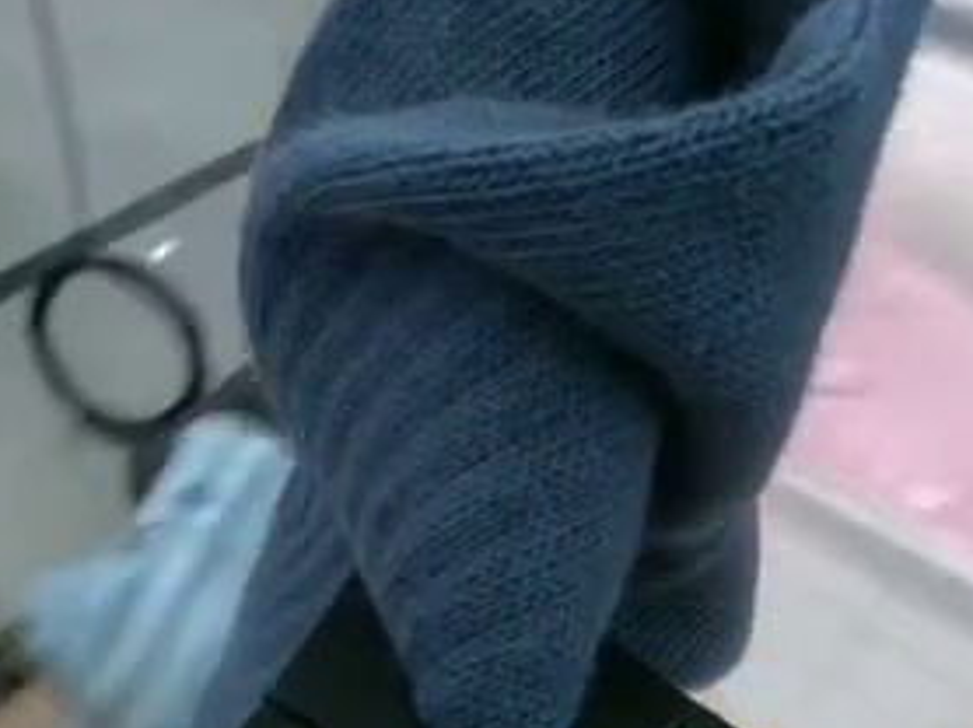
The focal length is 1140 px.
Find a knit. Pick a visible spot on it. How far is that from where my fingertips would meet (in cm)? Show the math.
Where the fingertips would meet: pixel (447, 606), depth ≈ 11.0 cm
Knit: pixel (561, 323), depth ≈ 8.0 cm
Forward = object depth - fingertip depth = 8.0 - 11.0 = -3.0 cm
Right of the fingertips ≈ 0.5 cm
Down from the fingertips ≈ -2.5 cm
Straight-line distance = √(forward² + right² + down²) = √((-3.0)² + 0.5² + (-2.5)²) = 3.9 cm
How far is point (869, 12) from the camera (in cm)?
7.4
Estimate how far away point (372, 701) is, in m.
0.076
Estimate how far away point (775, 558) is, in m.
0.342
